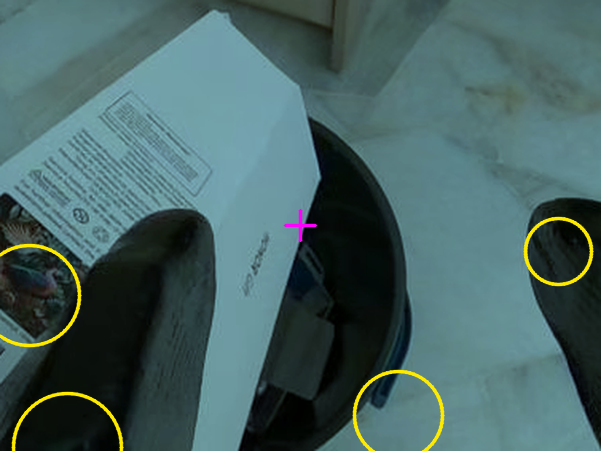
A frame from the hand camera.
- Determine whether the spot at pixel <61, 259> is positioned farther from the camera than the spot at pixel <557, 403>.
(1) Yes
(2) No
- (2)
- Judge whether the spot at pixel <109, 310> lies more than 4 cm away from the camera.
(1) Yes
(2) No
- (1)
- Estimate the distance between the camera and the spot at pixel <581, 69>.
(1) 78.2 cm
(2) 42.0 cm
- (1)
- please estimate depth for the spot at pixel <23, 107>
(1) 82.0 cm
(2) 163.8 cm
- (1)
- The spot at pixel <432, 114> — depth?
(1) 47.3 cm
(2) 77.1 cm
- (2)
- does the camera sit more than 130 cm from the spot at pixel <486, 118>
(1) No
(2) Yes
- (1)
